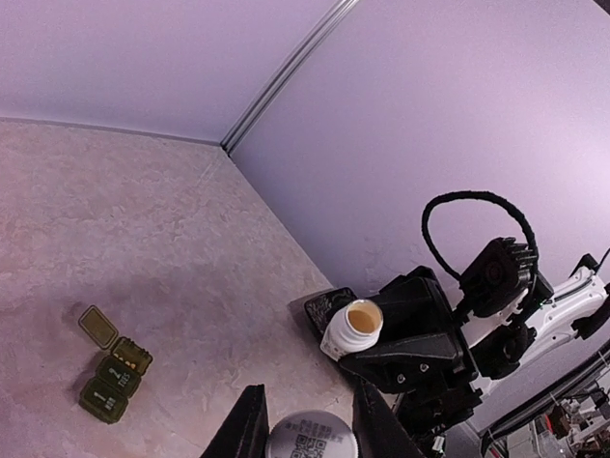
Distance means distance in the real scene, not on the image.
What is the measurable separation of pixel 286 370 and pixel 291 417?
1.310 feet

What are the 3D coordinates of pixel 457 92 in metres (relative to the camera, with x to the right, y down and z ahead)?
(0.326, -0.293, 0.644)

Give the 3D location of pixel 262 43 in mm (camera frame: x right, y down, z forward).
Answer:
(-98, -421, 696)

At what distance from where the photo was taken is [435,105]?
0.67 m

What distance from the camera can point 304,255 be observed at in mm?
742

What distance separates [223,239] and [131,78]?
35.2 centimetres

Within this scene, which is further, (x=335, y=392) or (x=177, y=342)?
(x=335, y=392)

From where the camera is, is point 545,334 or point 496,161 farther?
point 496,161

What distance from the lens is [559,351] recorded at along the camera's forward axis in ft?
1.90

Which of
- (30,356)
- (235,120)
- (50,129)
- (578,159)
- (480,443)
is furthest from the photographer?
(235,120)

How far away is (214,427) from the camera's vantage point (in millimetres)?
317

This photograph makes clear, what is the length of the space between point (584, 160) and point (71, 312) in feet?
2.89

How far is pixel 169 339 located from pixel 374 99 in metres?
0.65

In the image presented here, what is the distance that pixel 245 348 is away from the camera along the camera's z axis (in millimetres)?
436

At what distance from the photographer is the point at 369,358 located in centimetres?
19.8

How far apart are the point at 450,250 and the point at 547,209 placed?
23.4 centimetres

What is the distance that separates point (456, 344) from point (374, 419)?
175mm

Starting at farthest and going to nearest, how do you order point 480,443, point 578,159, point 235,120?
point 235,120, point 480,443, point 578,159

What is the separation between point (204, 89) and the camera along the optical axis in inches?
27.42

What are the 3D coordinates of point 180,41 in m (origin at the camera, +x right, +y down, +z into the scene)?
(-0.236, -0.354, 0.548)

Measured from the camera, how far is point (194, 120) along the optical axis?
0.75 m

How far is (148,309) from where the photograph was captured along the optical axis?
37.1 cm

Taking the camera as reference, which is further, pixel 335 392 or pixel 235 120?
pixel 235 120
